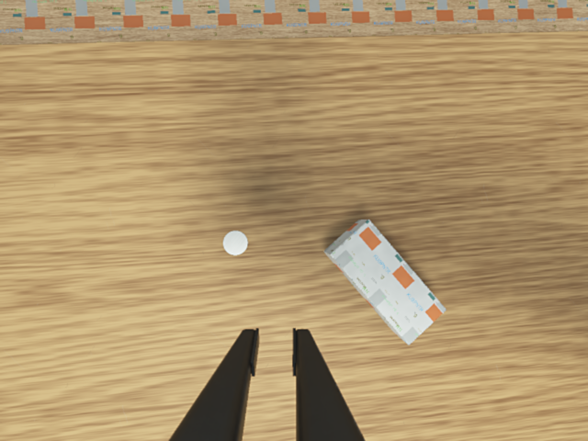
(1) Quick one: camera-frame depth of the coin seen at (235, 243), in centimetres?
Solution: 35.4
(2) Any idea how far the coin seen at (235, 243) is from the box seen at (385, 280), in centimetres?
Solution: 15.9
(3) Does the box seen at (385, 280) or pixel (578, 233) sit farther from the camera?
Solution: pixel (578, 233)
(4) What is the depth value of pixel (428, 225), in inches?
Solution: 14.7
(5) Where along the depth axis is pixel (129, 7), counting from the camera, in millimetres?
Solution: 1188
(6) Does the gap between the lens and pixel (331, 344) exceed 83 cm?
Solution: nope
